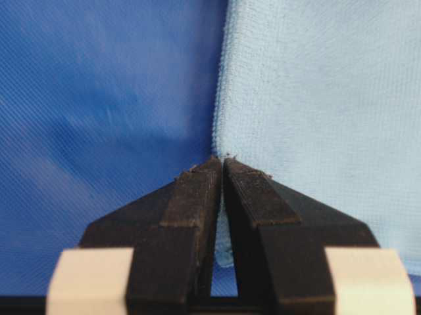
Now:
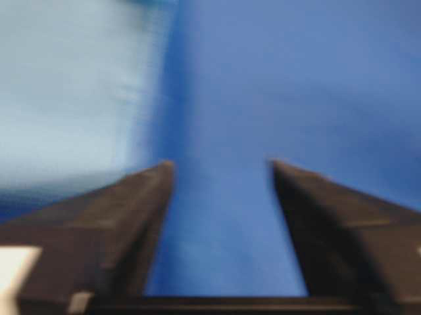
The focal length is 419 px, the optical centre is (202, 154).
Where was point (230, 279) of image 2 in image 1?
out of view
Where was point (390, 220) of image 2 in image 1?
on the gripper
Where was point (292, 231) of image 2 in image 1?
on the gripper
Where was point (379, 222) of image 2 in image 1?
on the gripper
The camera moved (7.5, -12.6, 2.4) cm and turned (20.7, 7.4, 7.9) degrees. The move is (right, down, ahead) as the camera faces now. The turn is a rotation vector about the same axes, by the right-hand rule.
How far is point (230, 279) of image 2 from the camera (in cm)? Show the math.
In image 1: out of view, so can't triangulate
Depth ≈ 20.2 cm
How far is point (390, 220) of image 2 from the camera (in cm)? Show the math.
In image 1: it moves with the camera, so can't triangulate
Depth ≈ 8.7 cm
